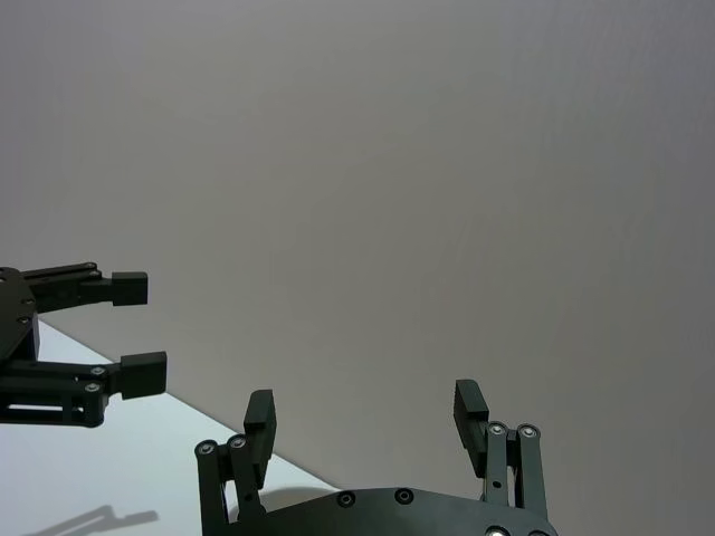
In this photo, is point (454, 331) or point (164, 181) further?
point (164, 181)

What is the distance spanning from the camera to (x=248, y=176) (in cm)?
42.2

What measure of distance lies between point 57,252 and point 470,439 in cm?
63.0

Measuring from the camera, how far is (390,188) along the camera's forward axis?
1.152ft

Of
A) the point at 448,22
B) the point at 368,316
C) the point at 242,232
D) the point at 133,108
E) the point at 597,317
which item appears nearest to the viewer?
the point at 597,317

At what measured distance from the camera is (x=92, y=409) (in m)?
0.169

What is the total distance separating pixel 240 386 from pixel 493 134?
338 millimetres

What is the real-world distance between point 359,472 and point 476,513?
1.072 feet

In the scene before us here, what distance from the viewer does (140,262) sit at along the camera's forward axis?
20.01 inches

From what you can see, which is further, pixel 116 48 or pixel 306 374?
pixel 116 48

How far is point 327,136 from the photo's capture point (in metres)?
0.376

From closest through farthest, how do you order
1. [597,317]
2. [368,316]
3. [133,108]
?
[597,317], [368,316], [133,108]

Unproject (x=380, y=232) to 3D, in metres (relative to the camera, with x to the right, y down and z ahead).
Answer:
(0.021, -0.029, 0.359)

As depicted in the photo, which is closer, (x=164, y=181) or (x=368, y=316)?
(x=368, y=316)

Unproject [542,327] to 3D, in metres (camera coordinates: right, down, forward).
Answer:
(0.129, 0.041, 0.302)

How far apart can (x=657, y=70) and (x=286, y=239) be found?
298 mm

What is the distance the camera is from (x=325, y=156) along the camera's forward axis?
0.379m

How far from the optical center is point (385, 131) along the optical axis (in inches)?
13.74

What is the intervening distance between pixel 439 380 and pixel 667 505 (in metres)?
0.160

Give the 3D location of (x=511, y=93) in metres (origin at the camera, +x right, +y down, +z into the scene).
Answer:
(0.107, -0.120, 0.299)

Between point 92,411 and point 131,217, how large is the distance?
39.1 centimetres

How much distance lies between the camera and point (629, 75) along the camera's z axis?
10.39 inches

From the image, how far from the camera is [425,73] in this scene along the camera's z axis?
0.329 meters
